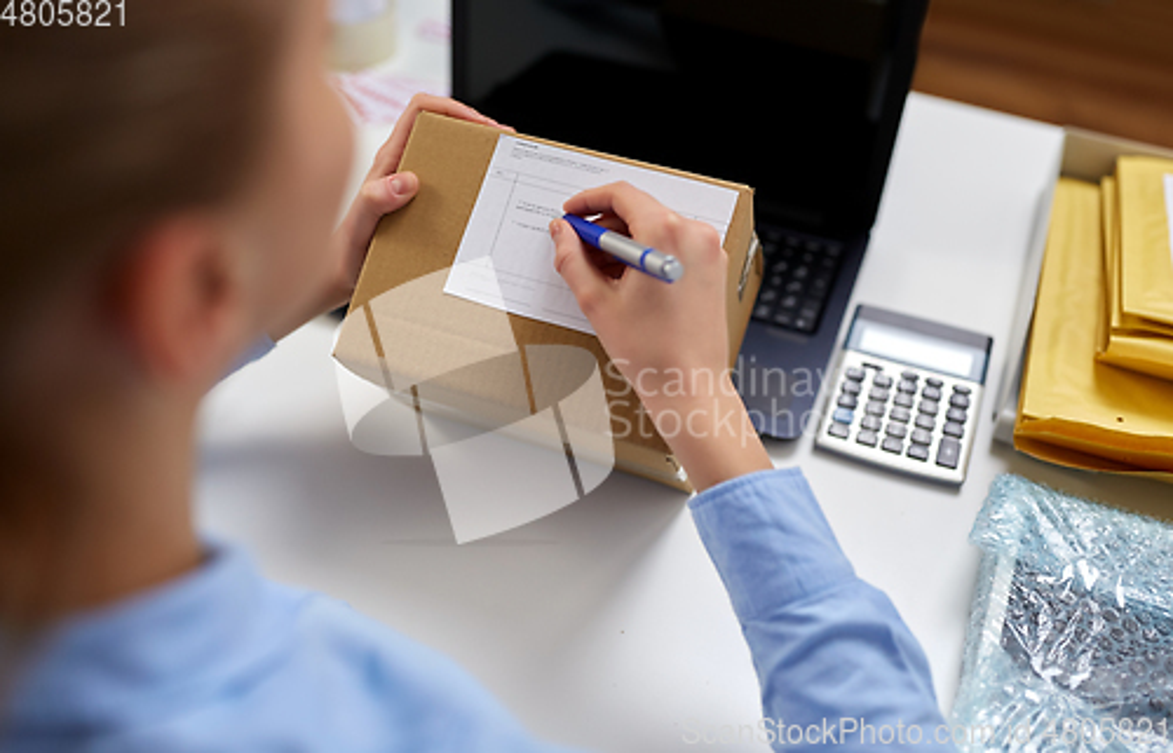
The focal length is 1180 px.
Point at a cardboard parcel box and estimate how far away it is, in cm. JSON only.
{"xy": [493, 338], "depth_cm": 77.1}
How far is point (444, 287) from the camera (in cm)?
78.4
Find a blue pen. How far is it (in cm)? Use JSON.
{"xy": [627, 249], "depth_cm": 72.7}
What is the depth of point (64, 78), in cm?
45.5
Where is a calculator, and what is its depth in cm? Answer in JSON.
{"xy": [906, 395], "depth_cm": 88.8}
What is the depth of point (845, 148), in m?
0.970
